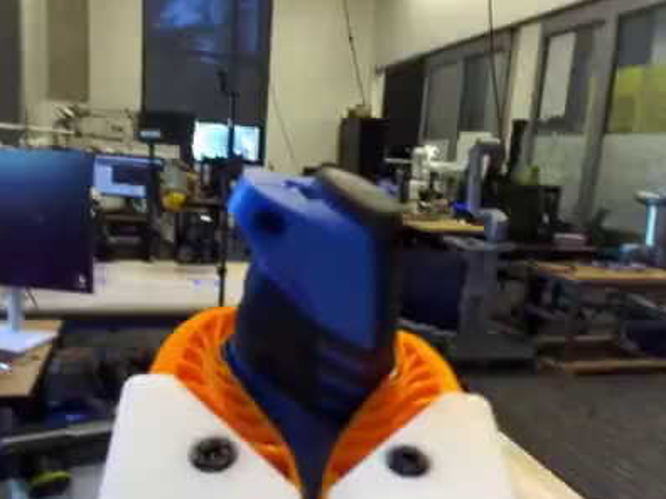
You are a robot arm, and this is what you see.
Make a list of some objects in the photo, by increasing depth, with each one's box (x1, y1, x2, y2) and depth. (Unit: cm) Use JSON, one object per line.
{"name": "wooden workbench", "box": [403, 216, 484, 236], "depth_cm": 451.4}
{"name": "black computer monitor", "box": [93, 155, 164, 199], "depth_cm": 488.8}

